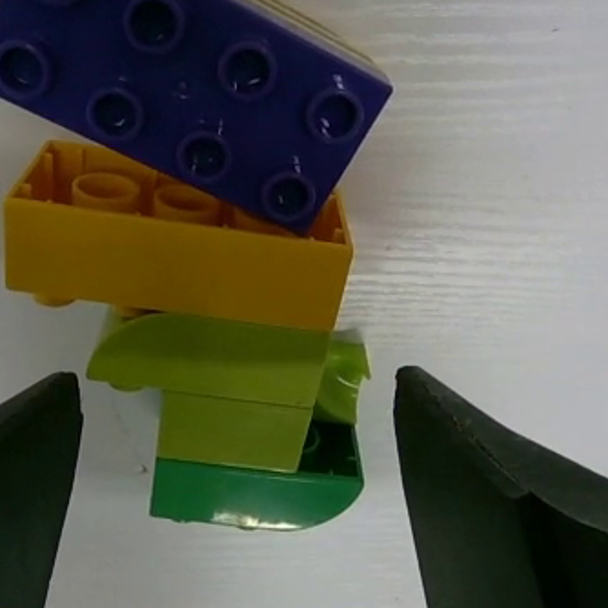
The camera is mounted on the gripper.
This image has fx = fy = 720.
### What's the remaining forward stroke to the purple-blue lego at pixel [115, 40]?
Approximately 2.1 cm.

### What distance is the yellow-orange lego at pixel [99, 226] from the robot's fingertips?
Approximately 4.5 cm.

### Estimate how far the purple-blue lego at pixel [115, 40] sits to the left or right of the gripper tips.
Left 1.8 cm.

